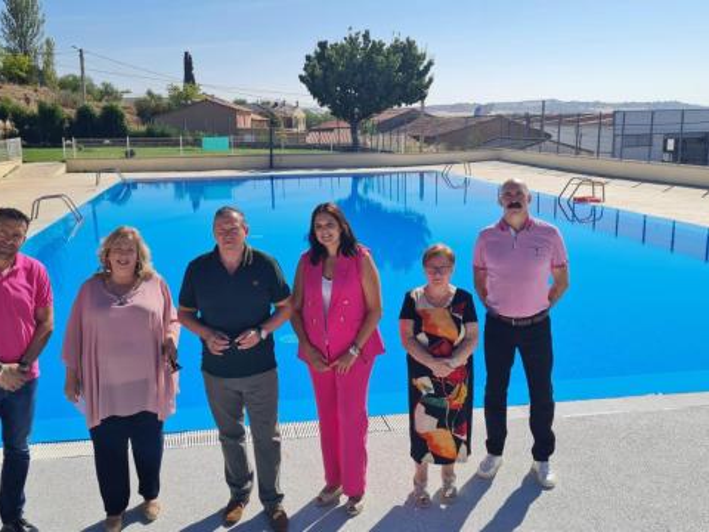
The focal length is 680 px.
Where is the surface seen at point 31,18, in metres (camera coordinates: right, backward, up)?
(-38.01, -78.01, 29.15)

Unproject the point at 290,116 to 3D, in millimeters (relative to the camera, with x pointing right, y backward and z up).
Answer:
(-7213, -75552, 16795)

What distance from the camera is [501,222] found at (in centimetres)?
364

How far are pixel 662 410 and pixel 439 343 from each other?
6.60 ft

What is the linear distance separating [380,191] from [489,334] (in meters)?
18.8

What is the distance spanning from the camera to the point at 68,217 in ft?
50.4

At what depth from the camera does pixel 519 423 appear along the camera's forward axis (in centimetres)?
432

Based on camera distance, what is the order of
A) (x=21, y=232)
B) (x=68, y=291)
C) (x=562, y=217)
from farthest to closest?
(x=562, y=217) > (x=68, y=291) > (x=21, y=232)

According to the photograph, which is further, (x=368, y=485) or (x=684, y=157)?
(x=684, y=157)

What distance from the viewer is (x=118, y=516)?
310 centimetres

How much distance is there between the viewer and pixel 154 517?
3.17m

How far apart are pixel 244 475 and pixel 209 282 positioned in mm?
966

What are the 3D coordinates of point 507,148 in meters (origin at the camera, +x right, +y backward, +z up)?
(7.28, -32.70, 5.61)

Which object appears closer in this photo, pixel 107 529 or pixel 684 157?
pixel 107 529

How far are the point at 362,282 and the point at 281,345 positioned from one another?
4.43 meters

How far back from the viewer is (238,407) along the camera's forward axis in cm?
322

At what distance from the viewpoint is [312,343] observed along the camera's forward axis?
10.8ft

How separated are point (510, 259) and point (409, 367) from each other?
761mm

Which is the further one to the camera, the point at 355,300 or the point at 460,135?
the point at 460,135

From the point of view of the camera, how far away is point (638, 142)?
3492cm

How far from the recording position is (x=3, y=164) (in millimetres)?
23900

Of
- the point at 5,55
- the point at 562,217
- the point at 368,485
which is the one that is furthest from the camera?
the point at 5,55

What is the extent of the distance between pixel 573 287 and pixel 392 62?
3281 cm
